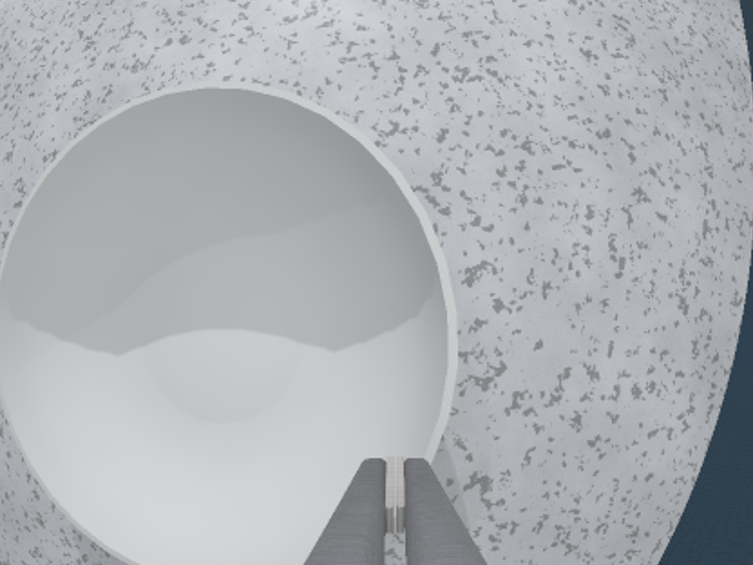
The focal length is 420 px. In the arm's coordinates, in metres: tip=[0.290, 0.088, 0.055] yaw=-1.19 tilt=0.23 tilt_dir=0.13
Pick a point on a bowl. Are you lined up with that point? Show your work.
Bowl: pixel (219, 330)
Going straight down, the gripper lands at: (389, 437)
Gap right in the image ≈ -0.069 m
Gap up in the image ≈ 0.037 m
Image right, in the arm's axes = (cos(yaw), sin(yaw)) = (cos(-1.19), sin(-1.19)) = (0.372, -0.928)
Image up, in the arm's axes = (-sin(yaw), cos(yaw)) = (0.928, 0.372)
Move = gap right × image right + gap up × image up = -0.069 × (0.372, -0.928) + 0.037 × (0.928, 0.372) = (0.009, 0.078) m
Goal = tip + move = (0.290, 0.088) + (0.009, 0.078) = (0.299, 0.166) m
Distance to move = √(0.009² + 0.078²) = 0.079 m
Lined up (within 0.02 m)? 0.079 ≥ 0.02, so no
